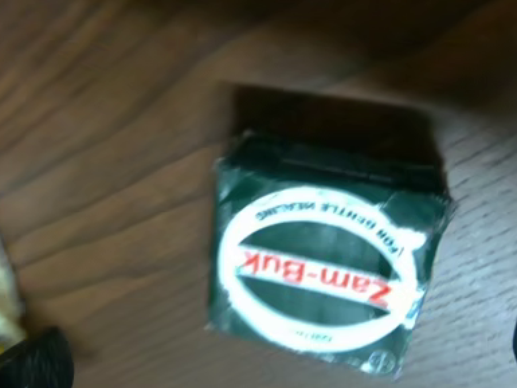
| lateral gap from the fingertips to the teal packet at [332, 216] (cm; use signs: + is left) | -1.4 |
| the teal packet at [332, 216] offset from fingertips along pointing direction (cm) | 2.8 |
